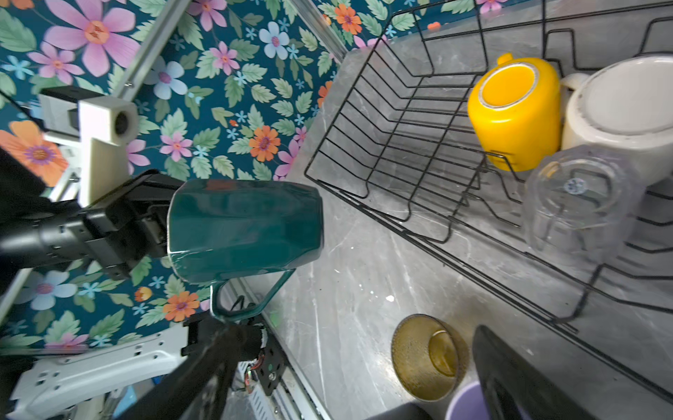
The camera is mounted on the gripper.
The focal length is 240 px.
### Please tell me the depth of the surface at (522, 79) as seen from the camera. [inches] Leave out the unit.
8.4

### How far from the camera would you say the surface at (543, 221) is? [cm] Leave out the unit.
18.6

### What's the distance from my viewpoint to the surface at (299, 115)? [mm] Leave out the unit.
796

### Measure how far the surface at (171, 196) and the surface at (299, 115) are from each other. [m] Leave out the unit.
0.630

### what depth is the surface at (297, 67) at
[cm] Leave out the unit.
74.9

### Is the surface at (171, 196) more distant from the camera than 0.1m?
Yes

